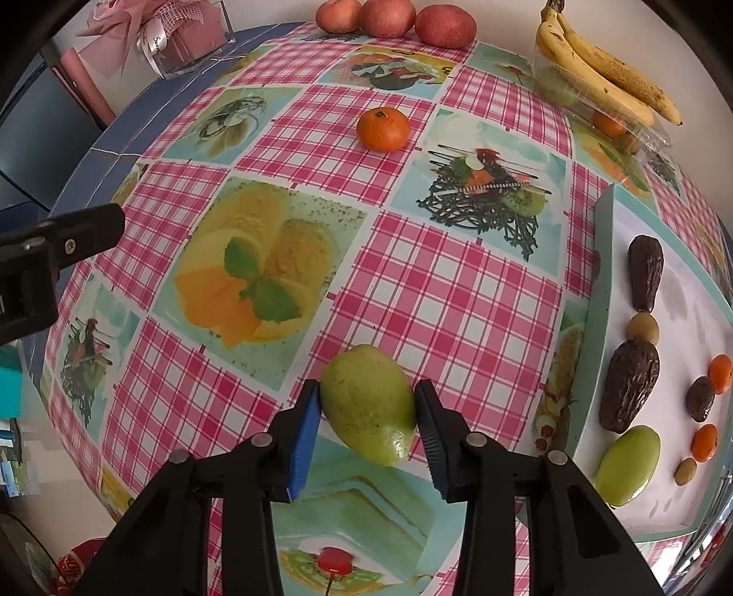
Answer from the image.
Input: Q: distance between the point at (387, 412) and the point at (581, 396) in cm?
Output: 10.3 centimetres
Input: How far does the camera sit from the point at (489, 262) in cm?
Output: 15.0 centimetres
Input: is the camera less than 5 centimetres away from the point at (581, 396)
(Y/N)
Output: N
Input: In this picture, how far from the camera is the point at (309, 344) in cm?
Output: 14.5 centimetres
Input: Not the pixel distance, the real one: how far is the point at (289, 336) from the point at (489, 262) in cm?
Output: 12.0 centimetres
Input: Estimate depth: the point at (387, 412). [cm]
Output: 10.2 centimetres
Input: The point at (289, 336) is how far from the camera in cm?
Output: 14.7 centimetres
Input: Let me know the depth of the point at (460, 90). [cm]
Output: 18.9 centimetres
